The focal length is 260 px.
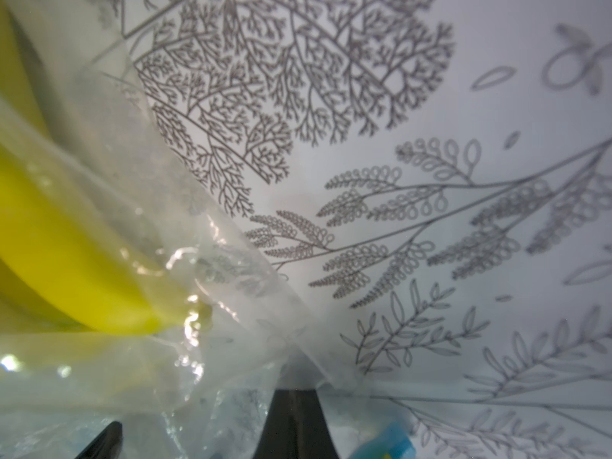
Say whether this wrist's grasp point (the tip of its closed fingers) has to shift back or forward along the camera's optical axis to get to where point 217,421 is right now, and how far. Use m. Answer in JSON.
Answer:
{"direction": "forward", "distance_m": 0.018}

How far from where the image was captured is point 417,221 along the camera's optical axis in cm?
6.5

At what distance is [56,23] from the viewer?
0.073 meters

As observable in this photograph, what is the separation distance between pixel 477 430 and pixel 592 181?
0.072m

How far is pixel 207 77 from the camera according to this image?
0.067 meters

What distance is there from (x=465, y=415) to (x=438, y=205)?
0.064 meters

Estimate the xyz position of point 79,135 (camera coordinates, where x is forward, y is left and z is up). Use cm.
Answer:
(8.0, 7.5, 2.9)

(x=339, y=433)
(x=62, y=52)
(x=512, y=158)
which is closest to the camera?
(x=512, y=158)

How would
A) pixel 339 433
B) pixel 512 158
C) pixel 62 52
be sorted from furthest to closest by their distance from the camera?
1. pixel 339 433
2. pixel 62 52
3. pixel 512 158

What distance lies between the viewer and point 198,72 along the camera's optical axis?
6.7cm

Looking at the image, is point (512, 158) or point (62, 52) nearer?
point (512, 158)

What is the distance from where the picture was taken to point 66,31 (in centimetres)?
7.3

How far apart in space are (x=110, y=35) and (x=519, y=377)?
14.3cm

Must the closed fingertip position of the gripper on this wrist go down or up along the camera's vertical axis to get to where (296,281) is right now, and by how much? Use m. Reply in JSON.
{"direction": "up", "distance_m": 0.036}

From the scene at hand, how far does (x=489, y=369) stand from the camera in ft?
0.242

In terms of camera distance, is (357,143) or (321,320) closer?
(357,143)

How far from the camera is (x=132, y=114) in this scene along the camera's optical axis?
0.077 meters

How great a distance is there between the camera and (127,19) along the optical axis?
0.067m

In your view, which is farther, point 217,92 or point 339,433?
point 339,433

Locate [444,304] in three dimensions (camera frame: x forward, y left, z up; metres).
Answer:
(0.071, -0.036, -0.018)

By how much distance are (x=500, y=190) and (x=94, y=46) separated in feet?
0.373

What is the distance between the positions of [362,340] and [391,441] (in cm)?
4.1

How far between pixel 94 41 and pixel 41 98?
0.086 ft

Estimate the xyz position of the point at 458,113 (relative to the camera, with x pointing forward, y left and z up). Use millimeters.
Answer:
(55, -31, 22)

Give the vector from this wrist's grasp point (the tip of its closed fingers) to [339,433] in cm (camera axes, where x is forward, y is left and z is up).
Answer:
(0.4, -1.8, -2.1)

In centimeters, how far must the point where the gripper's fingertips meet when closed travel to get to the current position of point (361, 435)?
3.3

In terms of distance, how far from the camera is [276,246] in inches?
3.12
